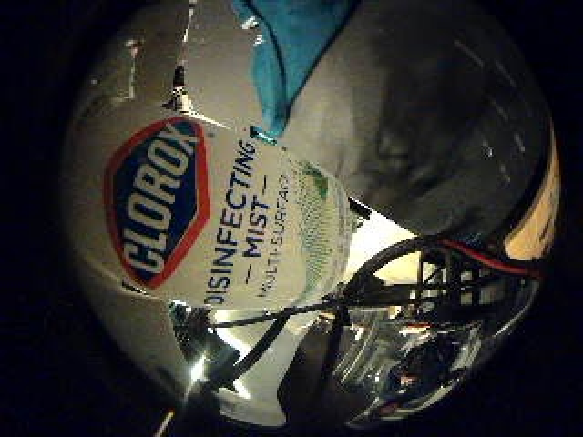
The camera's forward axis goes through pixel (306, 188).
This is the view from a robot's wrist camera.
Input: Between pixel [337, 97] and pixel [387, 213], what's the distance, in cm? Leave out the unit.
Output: 22.6
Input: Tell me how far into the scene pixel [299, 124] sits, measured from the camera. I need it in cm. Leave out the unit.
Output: 24.7
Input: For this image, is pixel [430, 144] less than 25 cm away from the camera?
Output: Yes
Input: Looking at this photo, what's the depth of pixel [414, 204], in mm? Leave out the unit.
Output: 204
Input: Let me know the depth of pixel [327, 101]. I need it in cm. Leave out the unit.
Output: 19.8
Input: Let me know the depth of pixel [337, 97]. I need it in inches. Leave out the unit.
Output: 7.3
